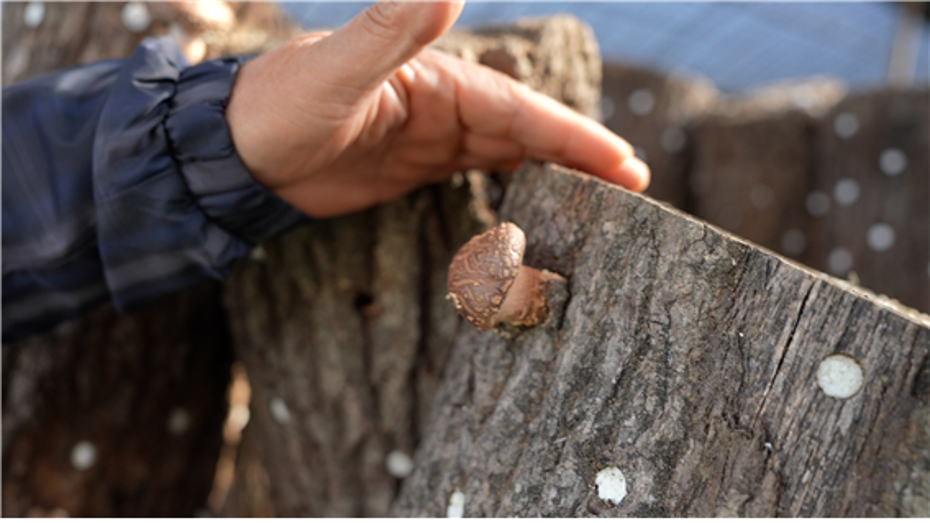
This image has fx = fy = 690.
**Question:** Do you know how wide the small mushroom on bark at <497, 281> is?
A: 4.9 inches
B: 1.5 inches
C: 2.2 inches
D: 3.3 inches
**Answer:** B

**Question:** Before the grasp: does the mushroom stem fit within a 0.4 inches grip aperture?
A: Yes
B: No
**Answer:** B

